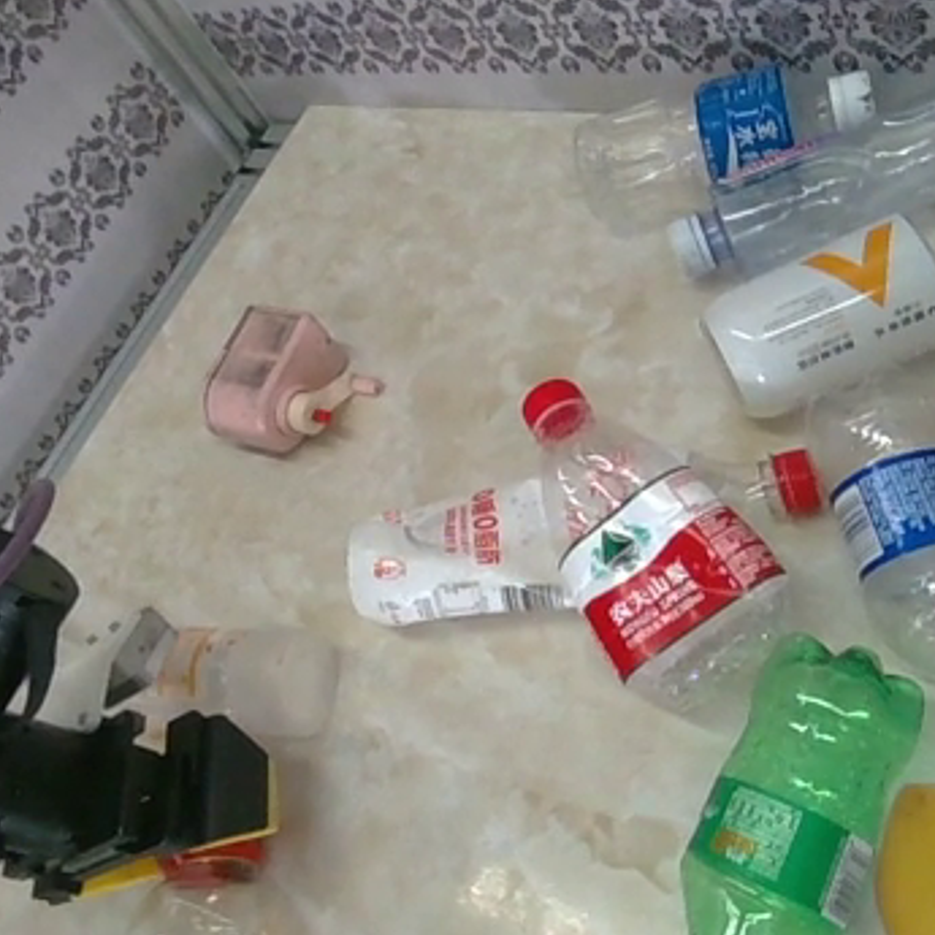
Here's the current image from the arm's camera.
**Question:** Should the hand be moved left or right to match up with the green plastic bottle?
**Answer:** right

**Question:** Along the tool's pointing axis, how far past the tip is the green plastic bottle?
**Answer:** around 21.0 centimeters

